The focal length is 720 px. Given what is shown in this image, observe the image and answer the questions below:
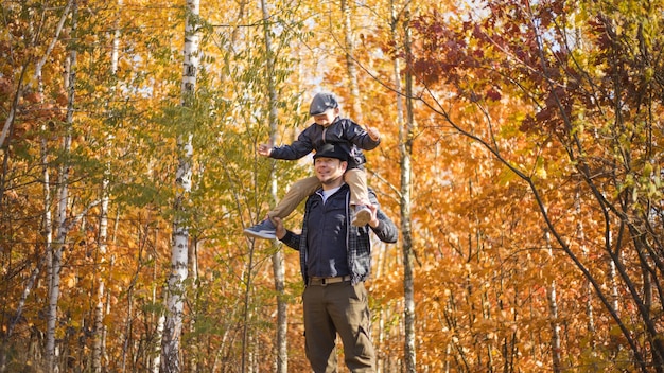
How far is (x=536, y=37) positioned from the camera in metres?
5.93

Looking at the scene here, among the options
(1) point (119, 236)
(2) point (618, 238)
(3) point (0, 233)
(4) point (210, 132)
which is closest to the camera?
(2) point (618, 238)

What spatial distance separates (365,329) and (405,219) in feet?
22.1

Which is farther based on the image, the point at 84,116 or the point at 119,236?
the point at 119,236

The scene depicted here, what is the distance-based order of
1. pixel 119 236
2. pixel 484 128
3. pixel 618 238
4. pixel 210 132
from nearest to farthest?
1. pixel 618 238
2. pixel 210 132
3. pixel 484 128
4. pixel 119 236

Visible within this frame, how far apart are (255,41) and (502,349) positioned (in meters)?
6.39

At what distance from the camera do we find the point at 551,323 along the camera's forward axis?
8.52m

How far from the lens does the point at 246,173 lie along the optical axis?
8.76 metres

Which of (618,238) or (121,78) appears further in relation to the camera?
(121,78)

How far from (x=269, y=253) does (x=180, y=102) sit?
2.61 metres

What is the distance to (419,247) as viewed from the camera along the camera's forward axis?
1312 centimetres

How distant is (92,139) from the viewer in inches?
412

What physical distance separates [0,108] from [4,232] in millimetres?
2632

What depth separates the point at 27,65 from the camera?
709 centimetres

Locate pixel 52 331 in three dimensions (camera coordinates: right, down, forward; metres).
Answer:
(-3.92, 2.03, 10.14)

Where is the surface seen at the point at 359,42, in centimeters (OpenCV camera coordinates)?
(58, -310, 1561)

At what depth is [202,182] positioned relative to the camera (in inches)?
379

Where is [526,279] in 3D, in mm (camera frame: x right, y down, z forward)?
(2466, 1176, 9156)

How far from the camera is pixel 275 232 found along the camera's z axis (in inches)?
177

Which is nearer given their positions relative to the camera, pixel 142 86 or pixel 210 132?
pixel 210 132

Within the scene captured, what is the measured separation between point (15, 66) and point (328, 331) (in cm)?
549

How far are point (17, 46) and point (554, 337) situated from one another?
859cm

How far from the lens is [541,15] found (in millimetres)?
5918
